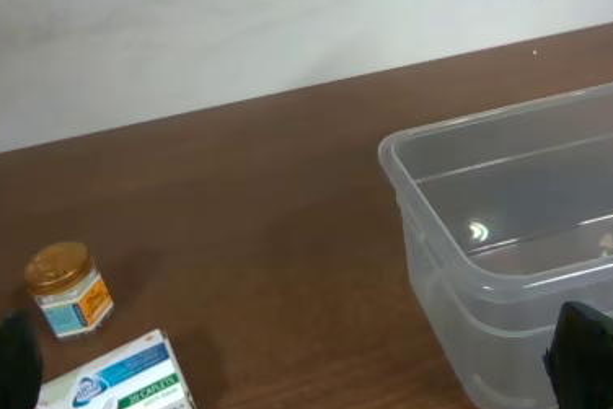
With x increasing rightward, is the step dx from the image centre to the jar positive?
no
Which border of the image, right or left, is nearer to the jar?
left
